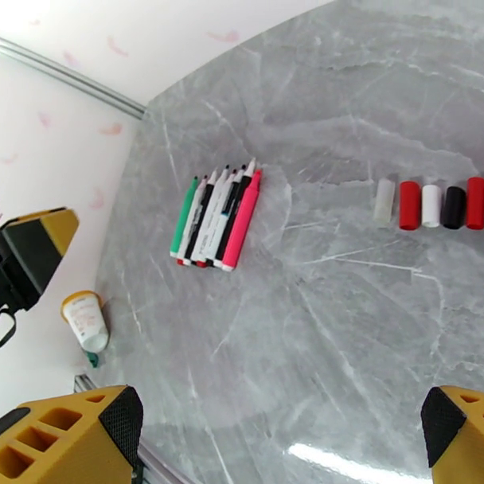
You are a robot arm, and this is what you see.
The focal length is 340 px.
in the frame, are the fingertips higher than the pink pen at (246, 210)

No.

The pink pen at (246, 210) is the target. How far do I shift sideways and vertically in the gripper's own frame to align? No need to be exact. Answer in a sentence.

To line the gripper up with the pink pen at (246, 210) in its own frame, it should move 4 centimetres to the left and 6 centimetres down.

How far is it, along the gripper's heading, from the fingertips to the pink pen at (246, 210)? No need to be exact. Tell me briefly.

31 centimetres.

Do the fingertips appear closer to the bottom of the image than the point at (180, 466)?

No.

